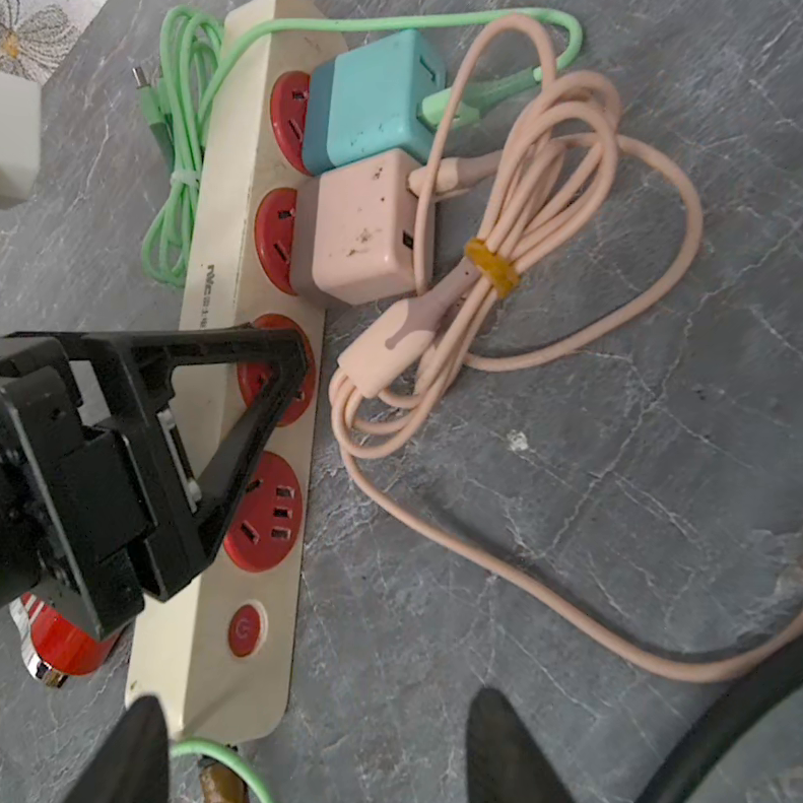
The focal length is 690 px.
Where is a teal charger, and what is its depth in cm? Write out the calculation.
Location: (374, 84)
Opposite edges: (307, 109), (434, 92)
Size in the image = √((434 - 307)² + (109 - 92)²) = 128 px
Actual size ≈ 4.1 cm
Depth = focal length · actual size / size in the image = 690 · 4.1 / 128 = 22.1 cm
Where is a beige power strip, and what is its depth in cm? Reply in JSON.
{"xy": [224, 689], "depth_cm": 20.9}
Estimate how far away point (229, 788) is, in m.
0.229
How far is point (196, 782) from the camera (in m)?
0.250
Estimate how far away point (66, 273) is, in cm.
42.1
